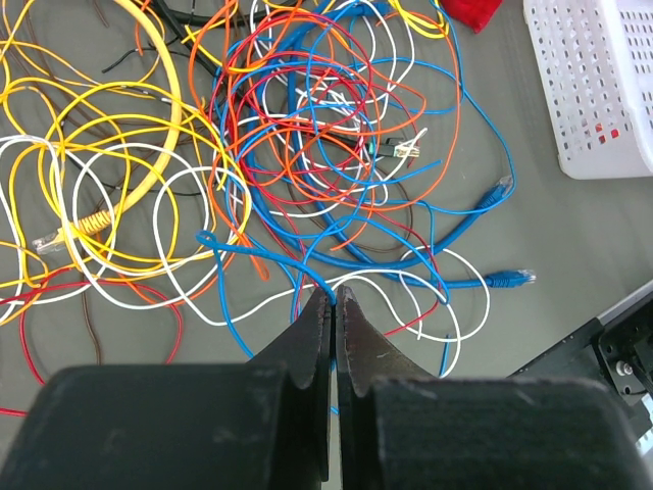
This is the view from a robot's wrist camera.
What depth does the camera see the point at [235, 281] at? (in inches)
Approximately 10.5 in
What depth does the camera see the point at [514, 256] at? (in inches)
Approximately 13.8 in
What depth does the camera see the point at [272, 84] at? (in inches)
Approximately 11.5 in
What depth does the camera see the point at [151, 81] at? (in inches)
Approximately 10.5 in
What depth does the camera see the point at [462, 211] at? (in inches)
Approximately 13.2 in
